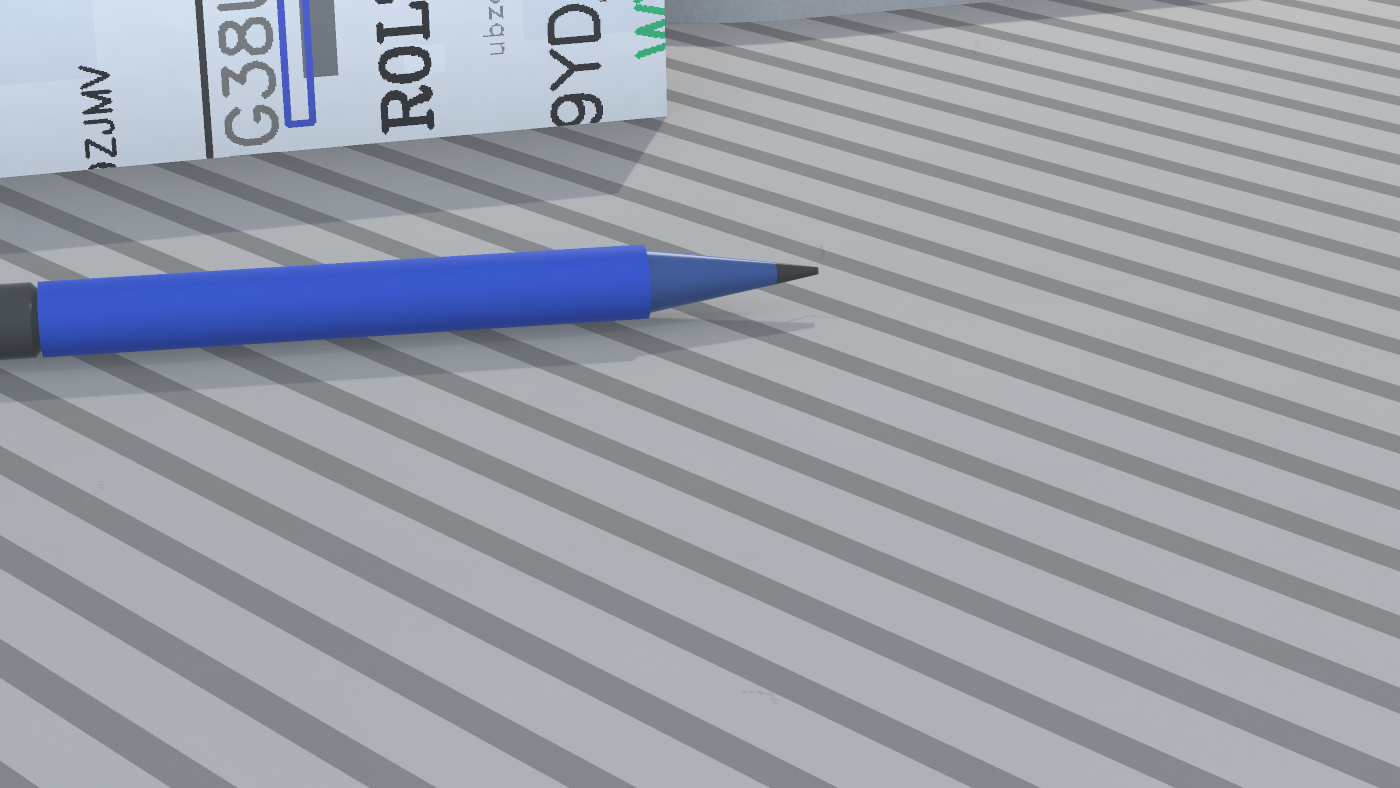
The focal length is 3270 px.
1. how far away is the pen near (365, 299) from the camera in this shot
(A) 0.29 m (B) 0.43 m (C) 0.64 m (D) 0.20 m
(B) 0.43 m
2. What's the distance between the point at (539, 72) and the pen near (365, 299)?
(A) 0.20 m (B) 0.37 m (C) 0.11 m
(C) 0.11 m
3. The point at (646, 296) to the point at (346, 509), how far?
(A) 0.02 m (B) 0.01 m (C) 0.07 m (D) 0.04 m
(C) 0.07 m
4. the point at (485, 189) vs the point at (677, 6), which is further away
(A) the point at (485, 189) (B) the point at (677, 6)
(B) the point at (677, 6)
